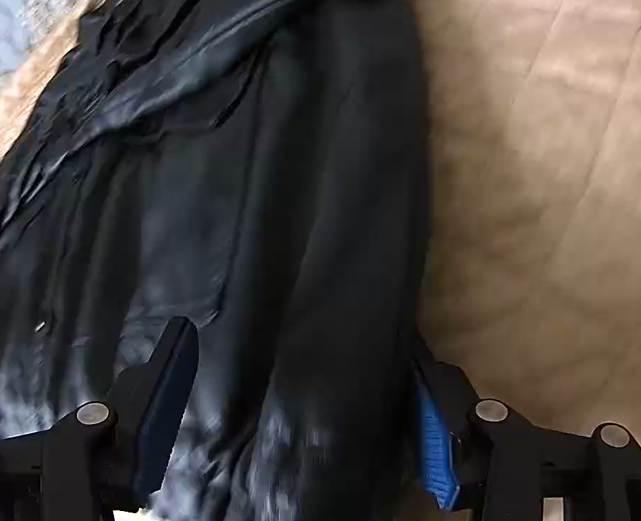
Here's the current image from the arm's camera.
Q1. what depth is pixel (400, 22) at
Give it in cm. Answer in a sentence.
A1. From the viewpoint of this photo, pixel (400, 22) is 15.1cm away.

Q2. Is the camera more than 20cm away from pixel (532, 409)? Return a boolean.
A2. False

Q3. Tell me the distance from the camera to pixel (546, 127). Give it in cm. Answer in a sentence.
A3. The z-distance from the camera to pixel (546, 127) is 12.5cm.

